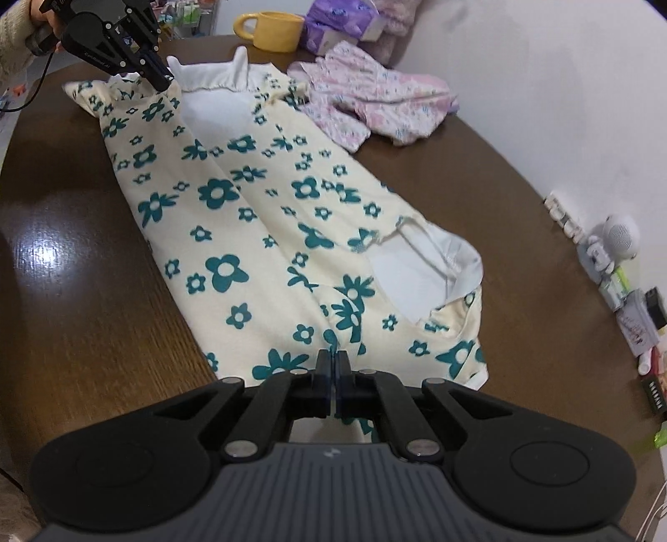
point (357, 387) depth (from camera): 0.096 m
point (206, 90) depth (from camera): 0.338 m
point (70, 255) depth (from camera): 0.177 m
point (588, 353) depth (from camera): 0.308 m
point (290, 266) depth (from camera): 0.211 m
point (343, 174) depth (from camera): 0.293 m
